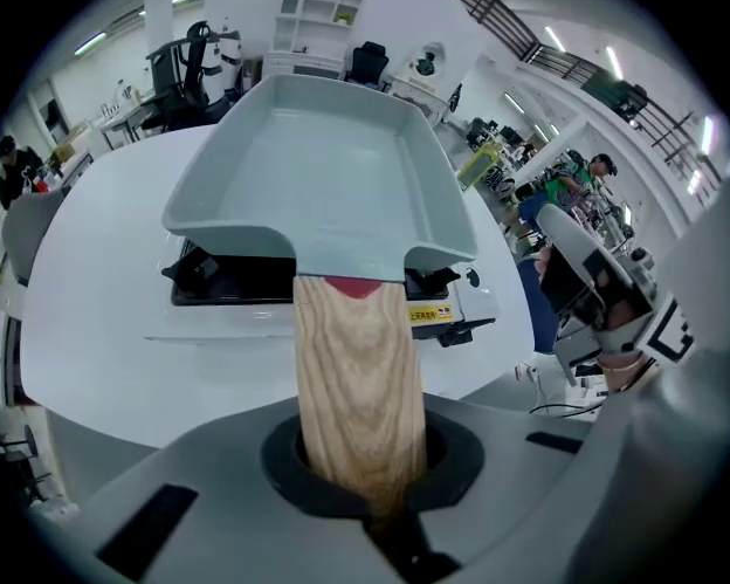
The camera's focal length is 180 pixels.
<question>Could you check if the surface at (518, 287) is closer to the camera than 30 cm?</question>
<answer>no</answer>
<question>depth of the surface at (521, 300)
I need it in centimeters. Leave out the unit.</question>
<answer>35.0</answer>
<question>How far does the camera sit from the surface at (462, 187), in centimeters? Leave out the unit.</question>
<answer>40.5</answer>
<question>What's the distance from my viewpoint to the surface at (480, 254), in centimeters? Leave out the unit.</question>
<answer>34.0</answer>
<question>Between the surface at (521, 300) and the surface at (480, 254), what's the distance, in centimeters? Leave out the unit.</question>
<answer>16.7</answer>
